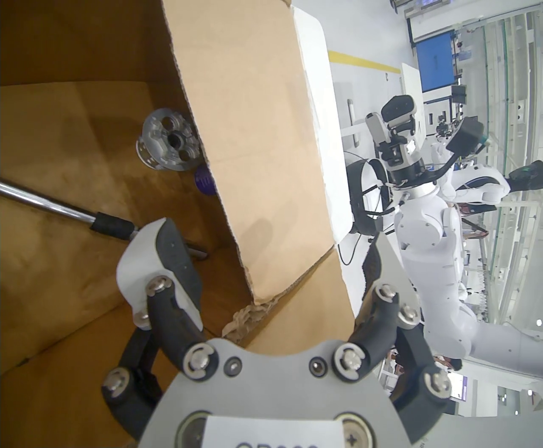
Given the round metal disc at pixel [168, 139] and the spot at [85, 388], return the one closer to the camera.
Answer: spot at [85, 388]
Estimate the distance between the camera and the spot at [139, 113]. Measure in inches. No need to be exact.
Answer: 8
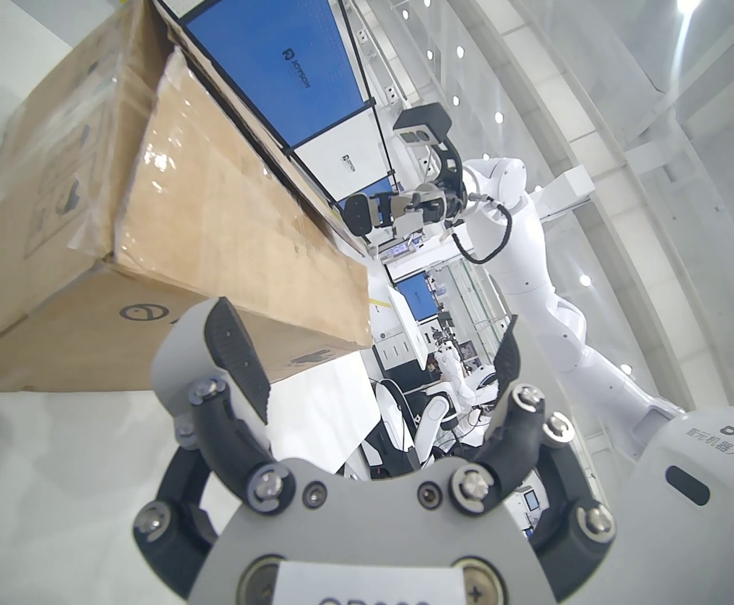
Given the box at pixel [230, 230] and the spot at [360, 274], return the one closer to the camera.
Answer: box at pixel [230, 230]
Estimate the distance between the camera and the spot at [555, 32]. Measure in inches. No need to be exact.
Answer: 163
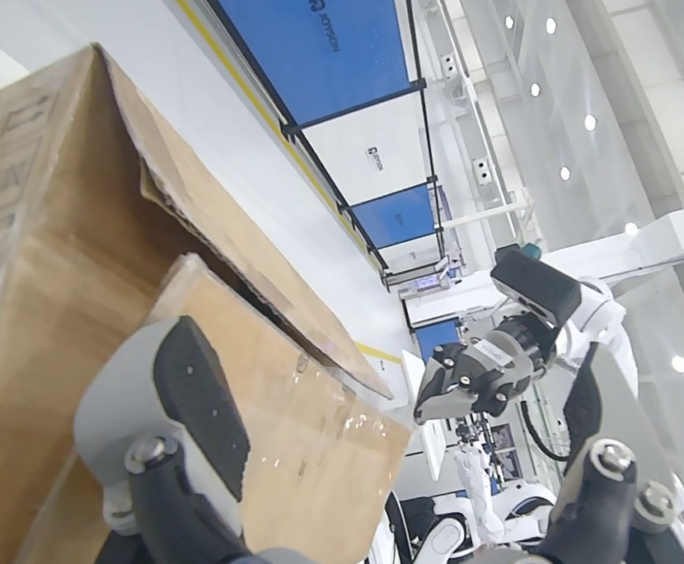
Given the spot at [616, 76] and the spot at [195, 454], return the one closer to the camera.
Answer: spot at [195, 454]
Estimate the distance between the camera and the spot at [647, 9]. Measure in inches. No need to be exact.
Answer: 187
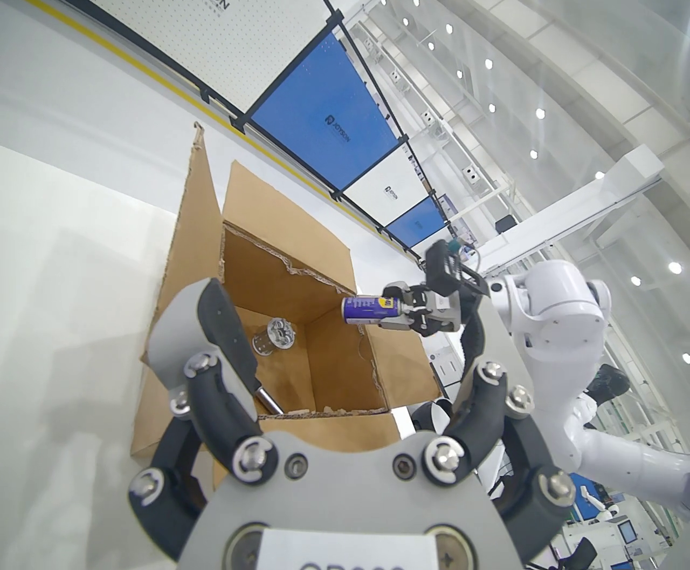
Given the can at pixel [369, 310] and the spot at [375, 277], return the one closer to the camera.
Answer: can at pixel [369, 310]
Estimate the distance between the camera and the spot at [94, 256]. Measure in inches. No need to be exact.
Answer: 13
